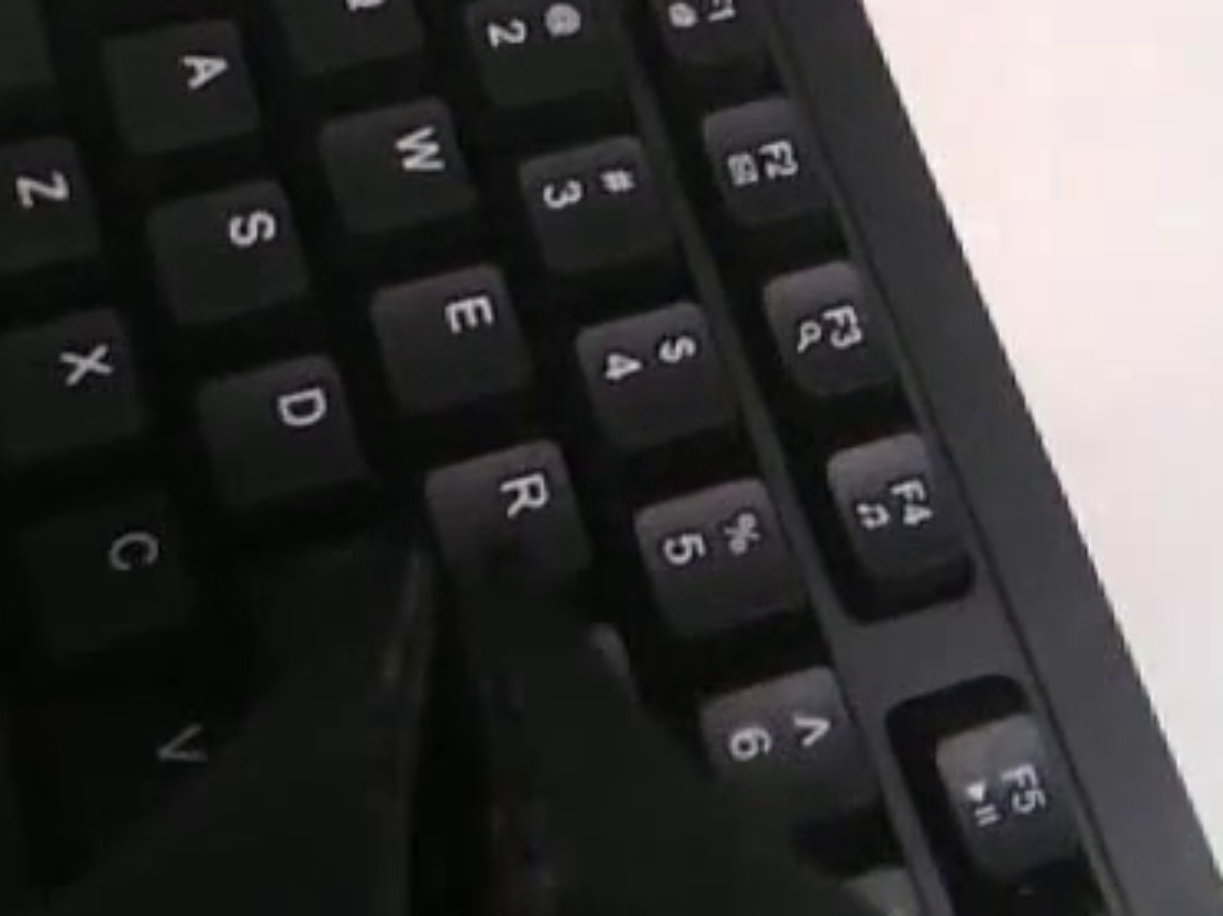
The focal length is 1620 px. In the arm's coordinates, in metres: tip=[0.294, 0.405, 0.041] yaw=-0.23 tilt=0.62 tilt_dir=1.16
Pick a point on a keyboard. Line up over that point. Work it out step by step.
Keyboard: at (107, 163)
Where the gripper would land: (381, 742)
Offset right in the image ~ -0.030 m
Offset up in the image ~ 0.057 m
Image right, in the arm's axes = (cos(yaw), sin(yaw)) = (cos(-0.23), sin(-0.23)) = (0.974, -0.228)
Image up, in the arm's axes = (-sin(yaw), cos(yaw)) = (0.228, 0.974)
Move = offset right * image right + offset up * image up = -0.030 * (0.974, -0.228) + 0.057 * (0.228, 0.974) = (-0.016, 0.062) m
Target = tip + move = (0.294, 0.405) + (-0.016, 0.062) = (0.278, 0.467) m
Length of the move = sqrt((-0.016)**2 + 0.062**2) = 0.064 m
Lined up before moving (within 0.02 m)? 0.064 >= 0.02, so no
